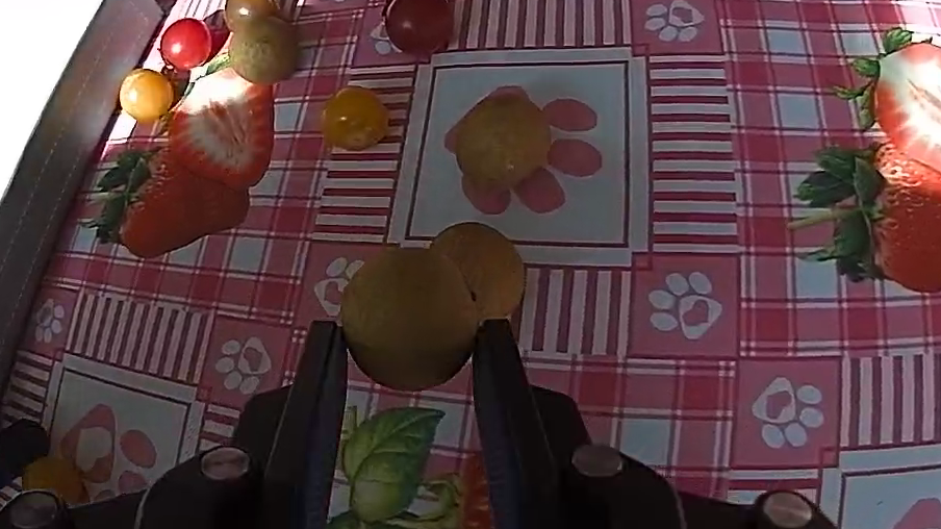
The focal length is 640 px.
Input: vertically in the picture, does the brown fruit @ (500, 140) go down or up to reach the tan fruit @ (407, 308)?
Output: down
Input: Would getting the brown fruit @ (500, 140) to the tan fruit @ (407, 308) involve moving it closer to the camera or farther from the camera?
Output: closer
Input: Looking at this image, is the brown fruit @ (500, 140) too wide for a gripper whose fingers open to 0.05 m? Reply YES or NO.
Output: NO
